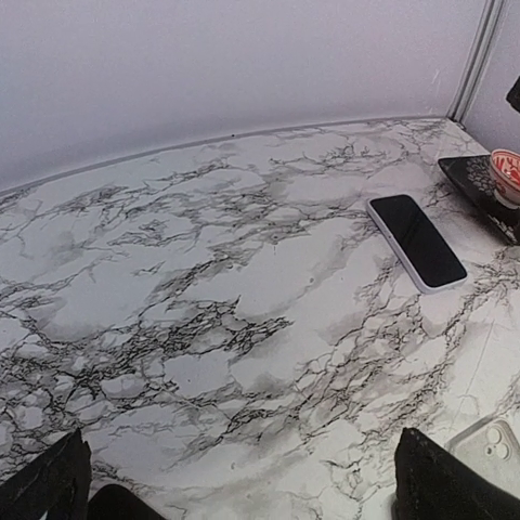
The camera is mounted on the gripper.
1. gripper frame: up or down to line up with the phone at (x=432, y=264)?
down
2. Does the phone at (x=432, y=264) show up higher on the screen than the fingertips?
yes
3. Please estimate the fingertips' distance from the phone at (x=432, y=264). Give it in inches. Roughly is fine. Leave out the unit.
14
